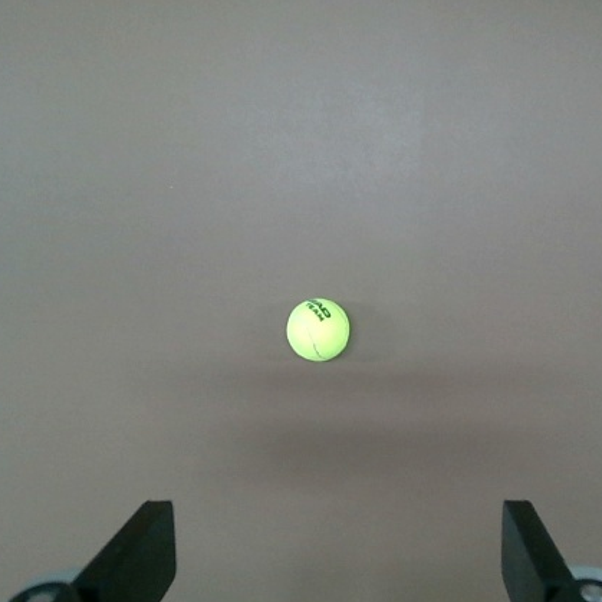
Is the gripper currently to the right of the tennis ball, so that it must move left? Yes or no?
Answer:
yes
How far is the tennis ball from where the picture was taken, in cm? Round it. Just the number.
Answer:
56
